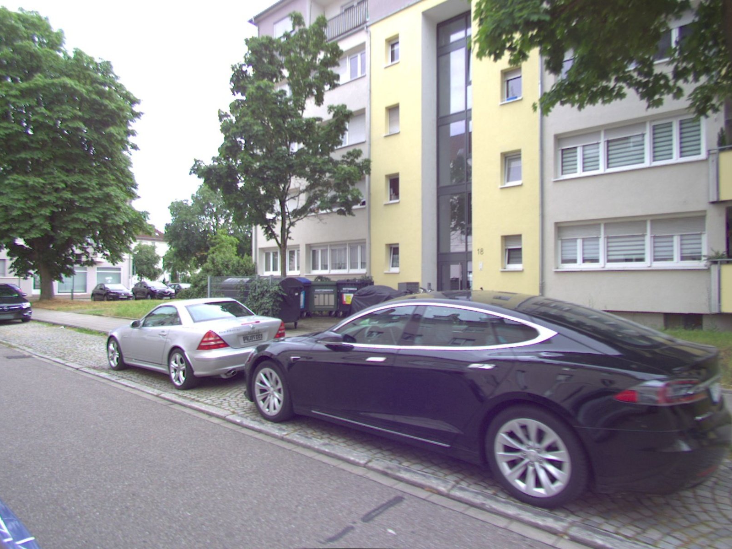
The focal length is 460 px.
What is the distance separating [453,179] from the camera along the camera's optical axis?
64.4 ft

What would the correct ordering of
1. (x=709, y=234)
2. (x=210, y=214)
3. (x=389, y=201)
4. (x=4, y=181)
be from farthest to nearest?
(x=210, y=214) > (x=4, y=181) > (x=389, y=201) > (x=709, y=234)

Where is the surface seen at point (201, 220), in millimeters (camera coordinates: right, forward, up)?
(-22044, 60405, 7005)

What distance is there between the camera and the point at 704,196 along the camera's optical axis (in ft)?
39.8

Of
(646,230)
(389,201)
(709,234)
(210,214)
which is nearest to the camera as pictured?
(709,234)

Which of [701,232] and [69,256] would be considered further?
[69,256]

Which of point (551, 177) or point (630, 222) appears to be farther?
point (551, 177)

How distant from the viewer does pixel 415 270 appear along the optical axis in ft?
58.1

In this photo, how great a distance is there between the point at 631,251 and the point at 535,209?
9.69 feet

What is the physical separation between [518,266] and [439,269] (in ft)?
11.6

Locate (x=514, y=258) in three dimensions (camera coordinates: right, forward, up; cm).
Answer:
(504, 1565, 52)

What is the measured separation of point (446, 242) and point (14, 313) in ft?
54.7

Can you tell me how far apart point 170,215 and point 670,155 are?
54072 mm

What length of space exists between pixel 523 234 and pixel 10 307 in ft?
60.3

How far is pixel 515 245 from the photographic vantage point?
15.5 m

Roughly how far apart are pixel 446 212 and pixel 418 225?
2029 millimetres

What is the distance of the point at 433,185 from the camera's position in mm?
18307

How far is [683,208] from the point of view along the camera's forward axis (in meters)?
12.4

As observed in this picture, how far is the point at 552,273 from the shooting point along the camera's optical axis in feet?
47.6

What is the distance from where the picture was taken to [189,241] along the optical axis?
5324 centimetres

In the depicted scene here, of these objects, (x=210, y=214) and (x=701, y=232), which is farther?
(x=210, y=214)

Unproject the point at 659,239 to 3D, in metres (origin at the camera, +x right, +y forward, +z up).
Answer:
(8.16, 13.01, 0.93)

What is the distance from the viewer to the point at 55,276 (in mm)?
27713
